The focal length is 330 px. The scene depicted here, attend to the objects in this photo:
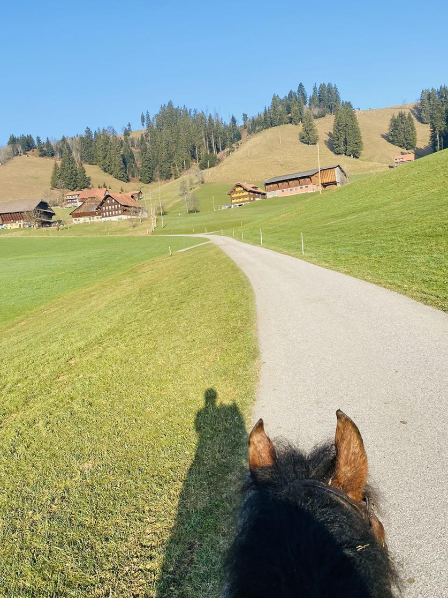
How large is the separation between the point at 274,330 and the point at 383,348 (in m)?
2.60

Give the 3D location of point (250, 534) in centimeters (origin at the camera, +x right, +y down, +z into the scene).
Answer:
(11, 98, 136)

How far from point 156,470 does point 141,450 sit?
0.53m

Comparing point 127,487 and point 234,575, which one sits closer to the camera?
point 234,575

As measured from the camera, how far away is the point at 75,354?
8.73 meters

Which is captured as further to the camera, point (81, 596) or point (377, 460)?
point (377, 460)

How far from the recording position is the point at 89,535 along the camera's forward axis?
2.90 metres

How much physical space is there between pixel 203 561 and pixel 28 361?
825 cm

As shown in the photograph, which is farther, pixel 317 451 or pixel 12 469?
pixel 12 469

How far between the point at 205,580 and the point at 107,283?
2269cm

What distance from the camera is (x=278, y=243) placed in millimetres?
28023

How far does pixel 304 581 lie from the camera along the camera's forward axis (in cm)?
111

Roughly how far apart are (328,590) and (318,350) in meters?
5.55

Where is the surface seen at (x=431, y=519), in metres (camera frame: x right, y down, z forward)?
(1.64, 1.74, 2.55)

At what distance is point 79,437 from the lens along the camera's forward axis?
15.3ft

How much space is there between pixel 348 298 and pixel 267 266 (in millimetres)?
8236

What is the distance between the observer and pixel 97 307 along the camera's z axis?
14514 millimetres

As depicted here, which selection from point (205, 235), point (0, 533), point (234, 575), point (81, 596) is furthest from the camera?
point (205, 235)

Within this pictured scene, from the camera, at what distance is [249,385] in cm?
549

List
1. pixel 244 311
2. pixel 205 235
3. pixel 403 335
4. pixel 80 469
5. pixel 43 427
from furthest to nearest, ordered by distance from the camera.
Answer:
pixel 205 235 > pixel 244 311 > pixel 403 335 > pixel 43 427 > pixel 80 469

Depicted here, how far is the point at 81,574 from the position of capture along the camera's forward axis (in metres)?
2.55

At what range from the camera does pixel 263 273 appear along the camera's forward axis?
51.7 ft

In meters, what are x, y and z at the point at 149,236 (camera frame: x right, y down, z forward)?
(-14.88, -12.61, 66.41)
